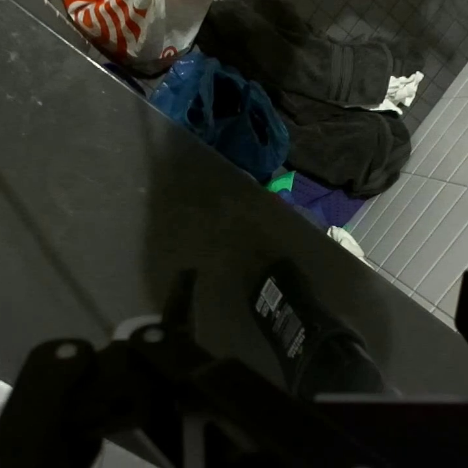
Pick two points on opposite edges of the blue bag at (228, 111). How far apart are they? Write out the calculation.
Physical size ≈ 34.0 cm
Opposite edges: (170, 70), (288, 153)
Apparent size = √((288 − 170)² + (153 − 70)²) = 144 px
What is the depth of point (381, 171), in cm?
121.5
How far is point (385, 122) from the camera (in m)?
1.226
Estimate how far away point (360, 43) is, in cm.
123.2
